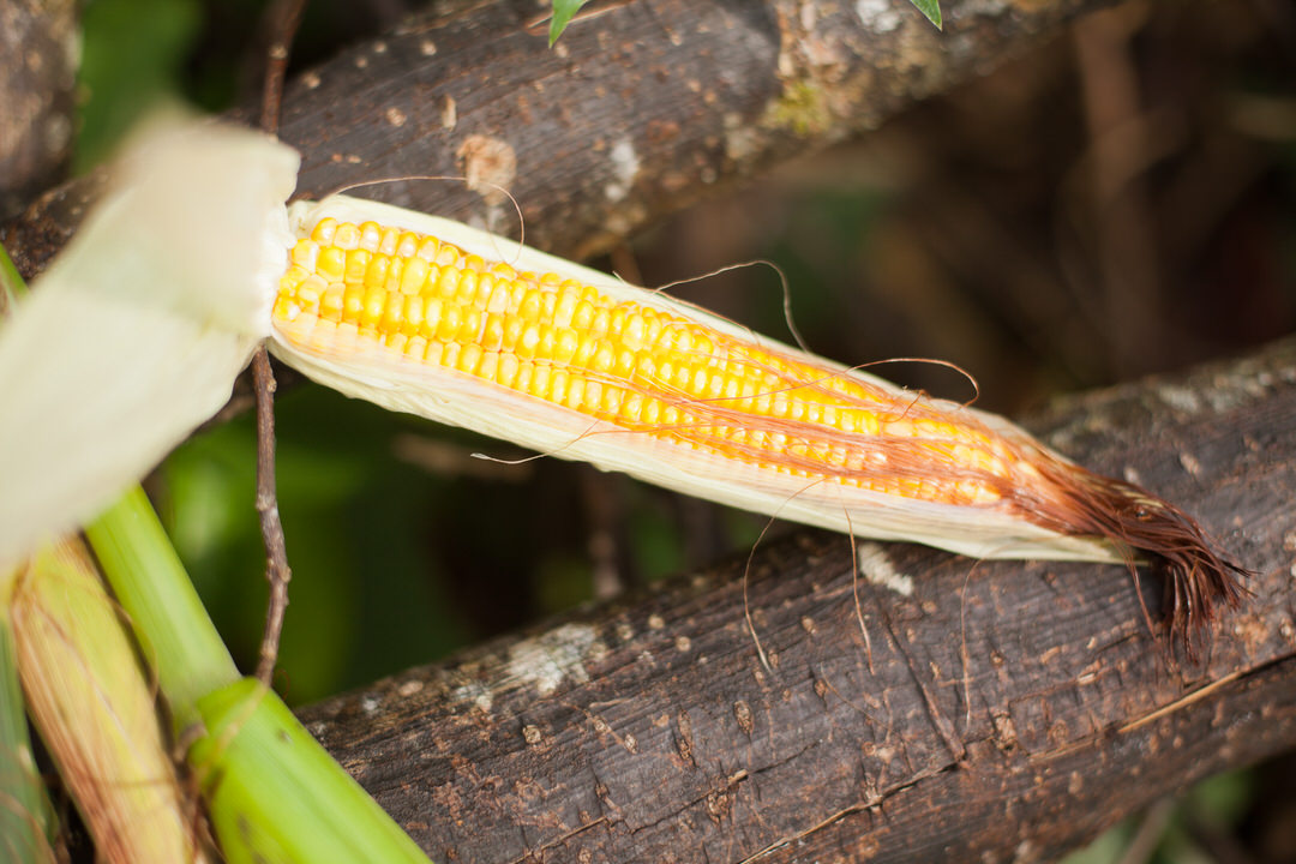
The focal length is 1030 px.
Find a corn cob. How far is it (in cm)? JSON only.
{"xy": [693, 400], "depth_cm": 22.5}
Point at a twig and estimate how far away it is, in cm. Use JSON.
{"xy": [270, 517], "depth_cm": 21.6}
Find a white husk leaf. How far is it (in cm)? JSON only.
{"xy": [647, 449], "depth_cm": 23.2}
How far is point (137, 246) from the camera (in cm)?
18.9
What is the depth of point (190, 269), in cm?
19.1
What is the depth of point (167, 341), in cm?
19.5
